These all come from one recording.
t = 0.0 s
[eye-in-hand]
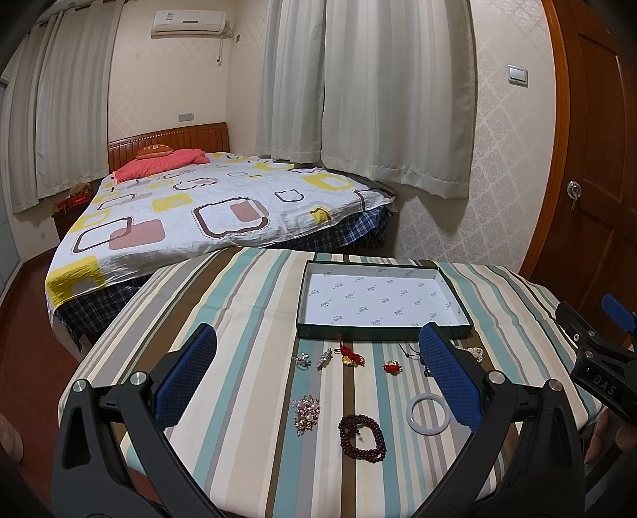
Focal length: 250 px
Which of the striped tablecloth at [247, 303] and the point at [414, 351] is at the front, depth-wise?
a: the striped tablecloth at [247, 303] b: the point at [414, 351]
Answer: b
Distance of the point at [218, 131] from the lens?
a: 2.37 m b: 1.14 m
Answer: a
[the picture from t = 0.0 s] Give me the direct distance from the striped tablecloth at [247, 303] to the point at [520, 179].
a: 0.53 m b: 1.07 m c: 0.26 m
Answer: b
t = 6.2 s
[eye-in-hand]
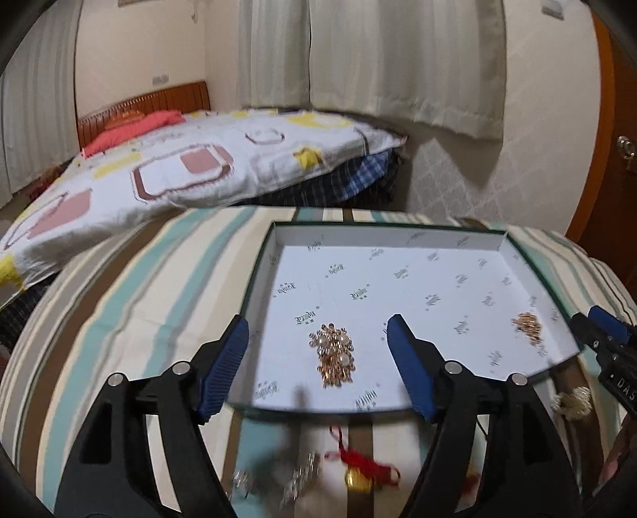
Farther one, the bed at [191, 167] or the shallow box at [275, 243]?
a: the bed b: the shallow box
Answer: a
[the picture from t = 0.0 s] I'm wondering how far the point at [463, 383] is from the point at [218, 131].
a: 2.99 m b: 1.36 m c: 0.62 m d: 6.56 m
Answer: a
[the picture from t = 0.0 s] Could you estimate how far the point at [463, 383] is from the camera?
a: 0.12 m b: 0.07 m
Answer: b
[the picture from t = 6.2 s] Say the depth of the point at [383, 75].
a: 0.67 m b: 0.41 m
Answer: a
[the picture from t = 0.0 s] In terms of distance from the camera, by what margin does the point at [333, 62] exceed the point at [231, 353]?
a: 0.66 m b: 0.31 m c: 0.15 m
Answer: a
